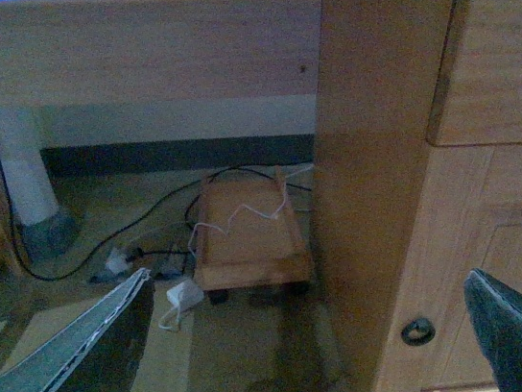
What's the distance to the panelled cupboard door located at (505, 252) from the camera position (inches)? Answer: 15.9 in
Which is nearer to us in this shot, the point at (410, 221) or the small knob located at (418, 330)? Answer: The point at (410, 221)
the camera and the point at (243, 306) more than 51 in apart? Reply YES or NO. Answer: NO
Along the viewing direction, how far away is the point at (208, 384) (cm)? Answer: 80.3 cm
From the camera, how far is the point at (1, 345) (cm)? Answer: 90.8 cm
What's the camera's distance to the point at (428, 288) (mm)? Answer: 428 mm
